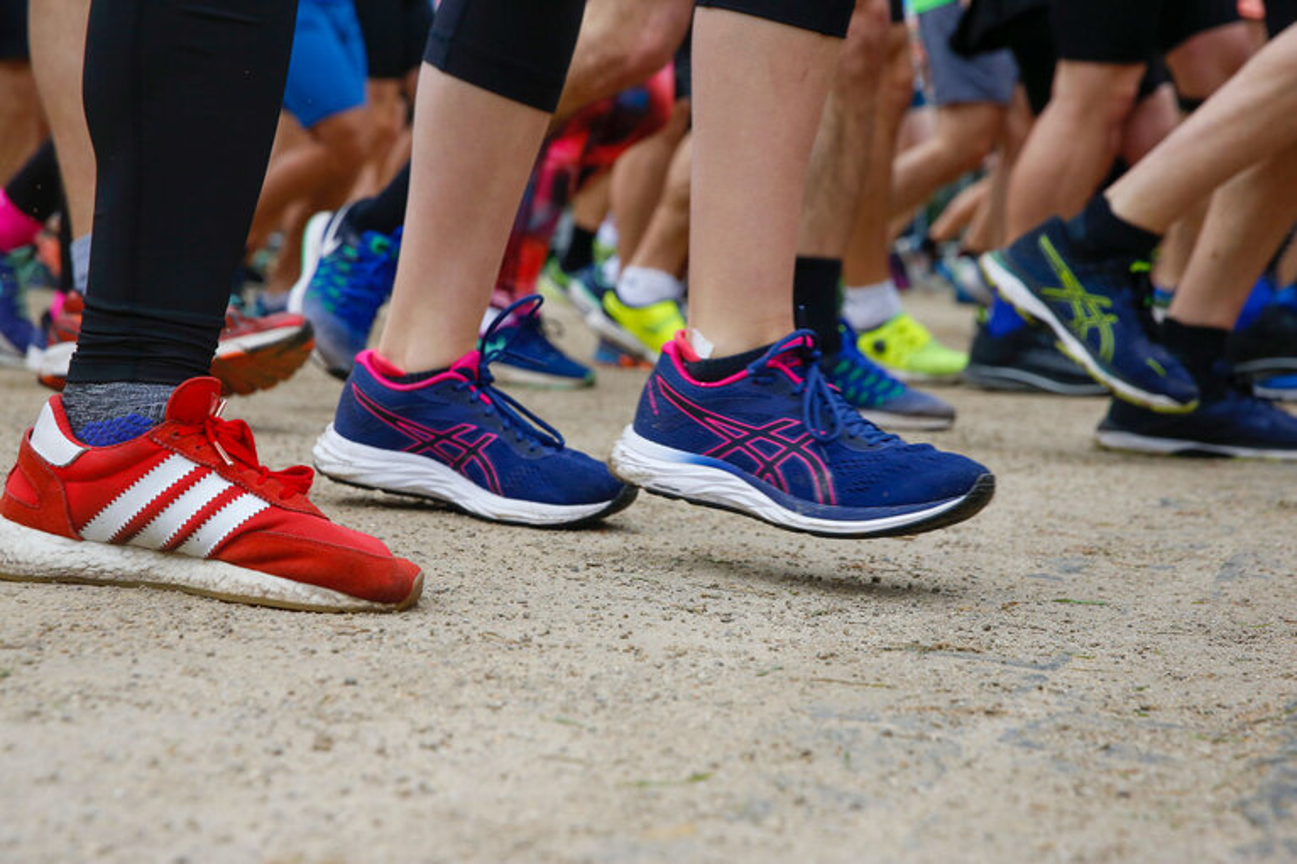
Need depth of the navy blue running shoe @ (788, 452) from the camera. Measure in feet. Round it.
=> 5 ft.
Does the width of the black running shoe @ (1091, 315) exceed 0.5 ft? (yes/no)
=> No.
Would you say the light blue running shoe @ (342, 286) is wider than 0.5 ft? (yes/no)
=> No.
